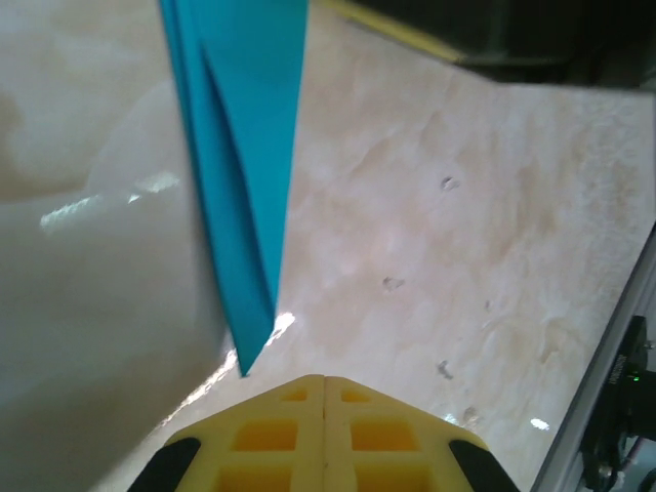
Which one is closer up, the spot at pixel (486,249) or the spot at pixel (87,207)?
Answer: spot at pixel (87,207)
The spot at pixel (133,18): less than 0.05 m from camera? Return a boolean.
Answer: False
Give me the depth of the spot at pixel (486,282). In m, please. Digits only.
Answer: 0.200
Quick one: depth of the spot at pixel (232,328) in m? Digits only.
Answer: 0.105
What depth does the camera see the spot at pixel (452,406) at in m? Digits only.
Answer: 0.185
